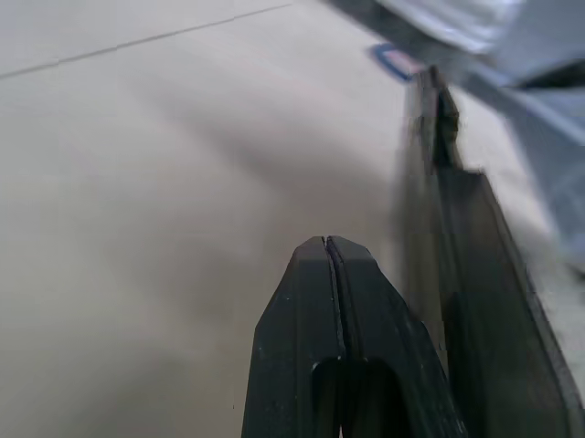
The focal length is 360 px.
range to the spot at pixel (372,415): 6 centimetres.
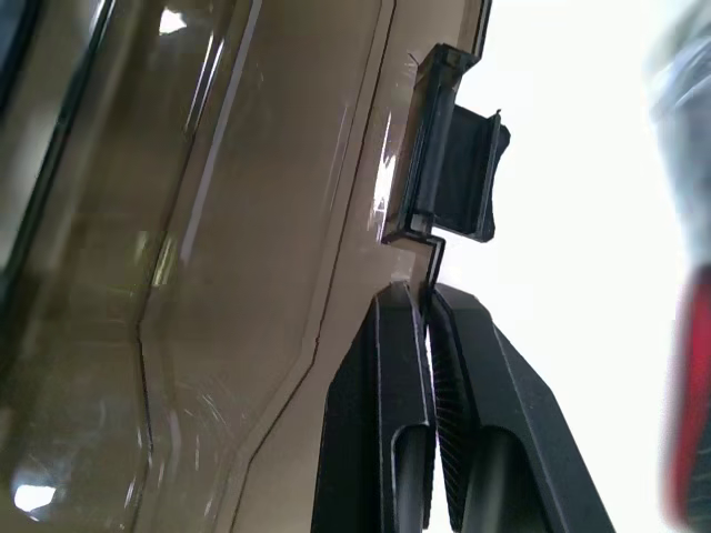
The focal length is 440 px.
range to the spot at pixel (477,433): 6 centimetres.
